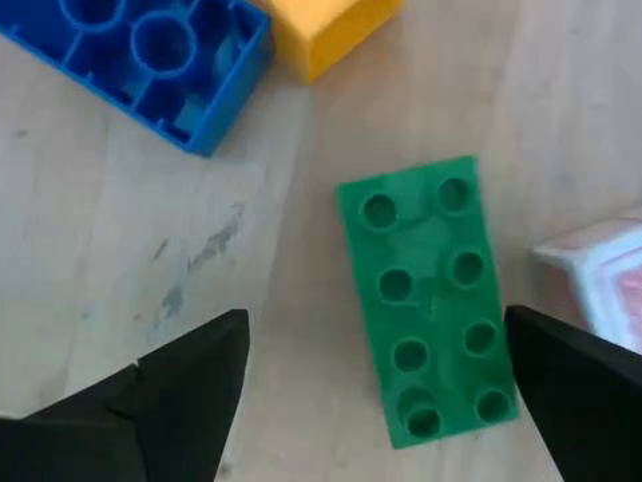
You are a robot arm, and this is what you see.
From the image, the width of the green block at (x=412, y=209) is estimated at 0.029 m.
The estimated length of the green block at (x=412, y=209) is 0.060 m.
